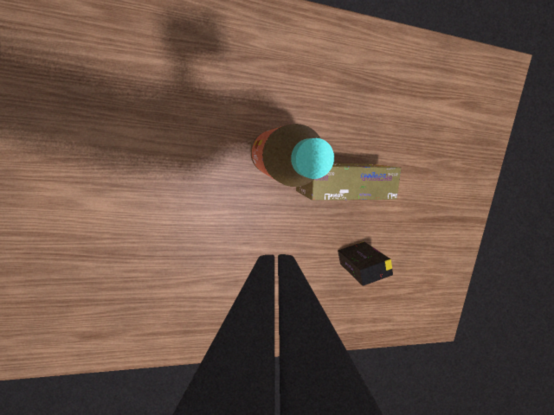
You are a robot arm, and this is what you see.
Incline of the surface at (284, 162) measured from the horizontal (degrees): 64
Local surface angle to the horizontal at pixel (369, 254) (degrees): 90
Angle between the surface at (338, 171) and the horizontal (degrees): 1
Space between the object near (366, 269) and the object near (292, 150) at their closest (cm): 15.3
